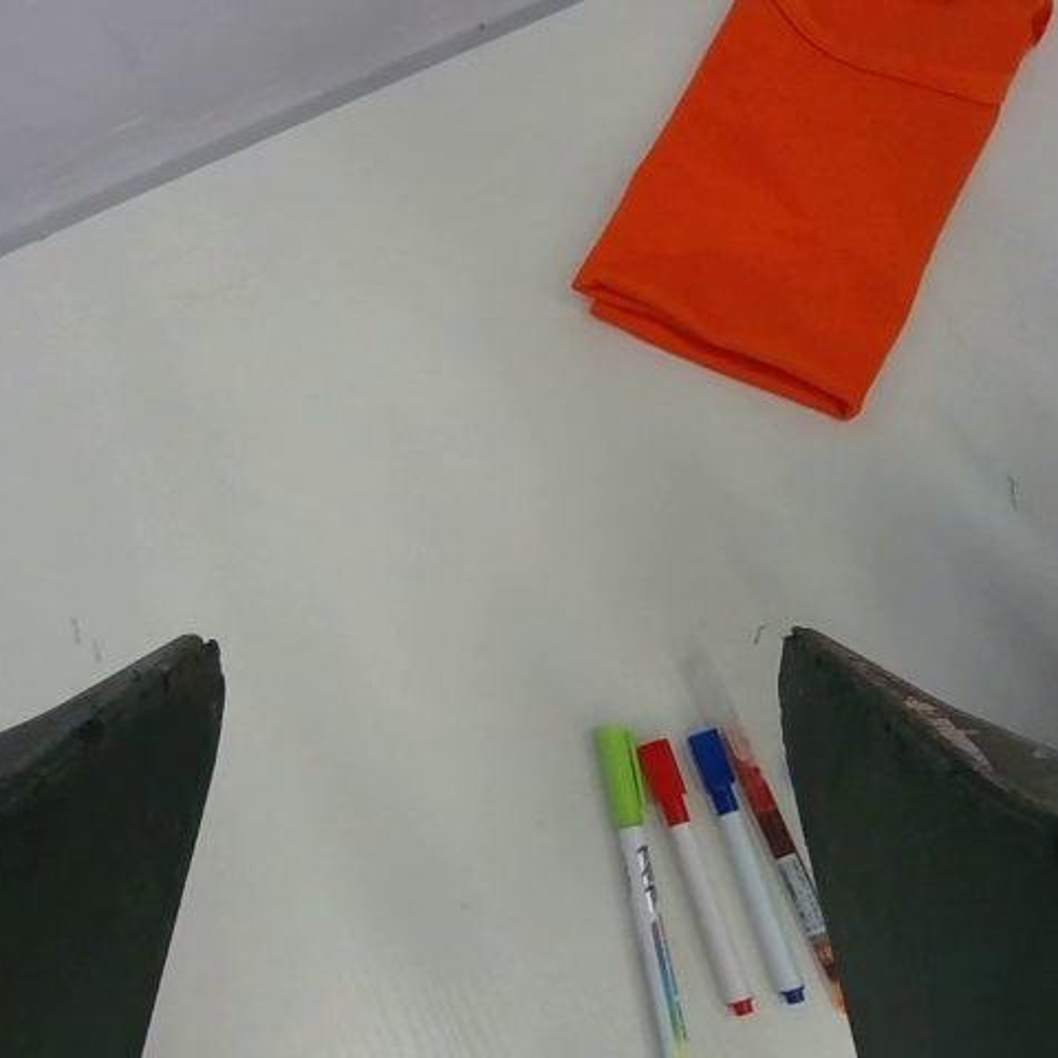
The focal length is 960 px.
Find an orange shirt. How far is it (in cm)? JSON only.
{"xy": [759, 258], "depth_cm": 47.0}
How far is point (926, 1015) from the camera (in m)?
0.10
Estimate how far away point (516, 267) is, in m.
0.50
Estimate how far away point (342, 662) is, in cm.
41.9
